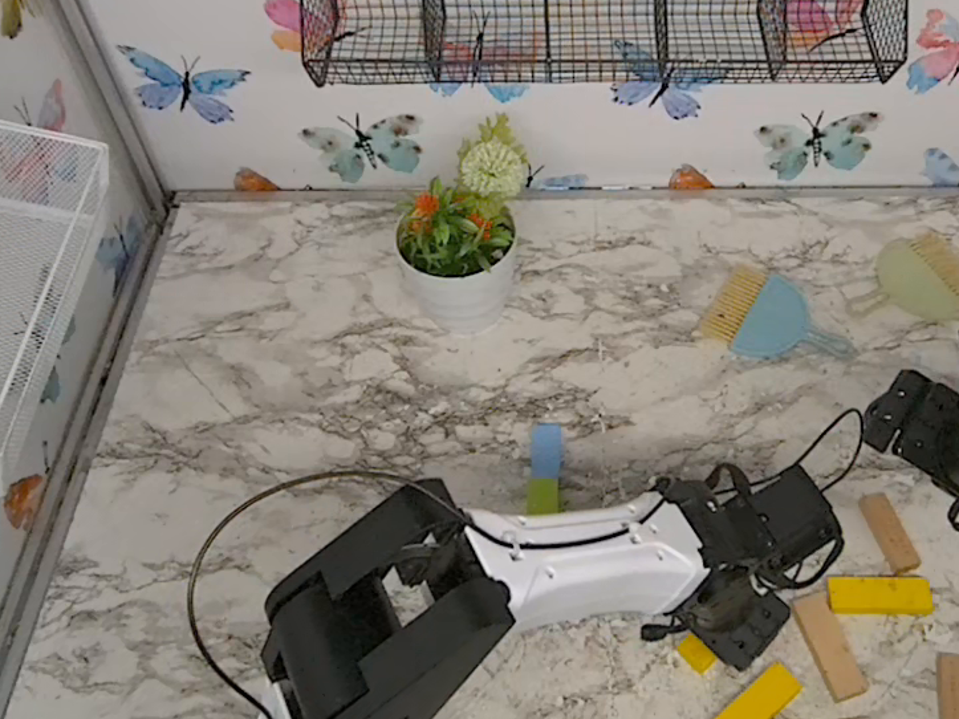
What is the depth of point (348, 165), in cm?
124.4
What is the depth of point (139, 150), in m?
1.195
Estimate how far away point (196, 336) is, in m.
1.100
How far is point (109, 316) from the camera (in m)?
1.183
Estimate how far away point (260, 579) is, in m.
0.926
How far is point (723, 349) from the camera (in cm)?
109.0
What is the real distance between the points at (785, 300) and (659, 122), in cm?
25.7
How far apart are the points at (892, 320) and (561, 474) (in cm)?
41.6
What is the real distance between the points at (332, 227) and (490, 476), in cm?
40.0
